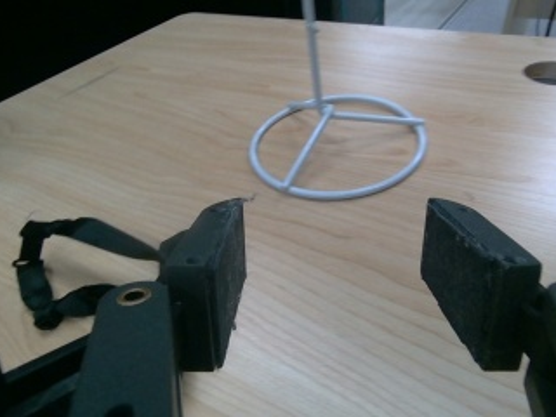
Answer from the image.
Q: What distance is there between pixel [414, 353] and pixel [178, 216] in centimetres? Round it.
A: 17cm.
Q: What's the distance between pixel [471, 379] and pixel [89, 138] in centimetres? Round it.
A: 36cm.
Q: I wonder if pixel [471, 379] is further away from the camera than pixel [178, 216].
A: No.
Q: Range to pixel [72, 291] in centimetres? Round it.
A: 21cm.
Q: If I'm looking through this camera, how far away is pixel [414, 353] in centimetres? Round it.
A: 17cm.
